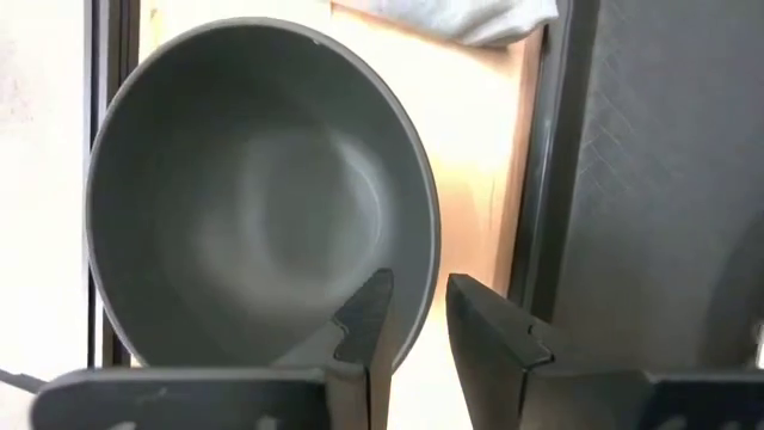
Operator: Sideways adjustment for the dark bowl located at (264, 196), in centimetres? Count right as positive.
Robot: -7.5
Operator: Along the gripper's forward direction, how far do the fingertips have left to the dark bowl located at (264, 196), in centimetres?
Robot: 10.0
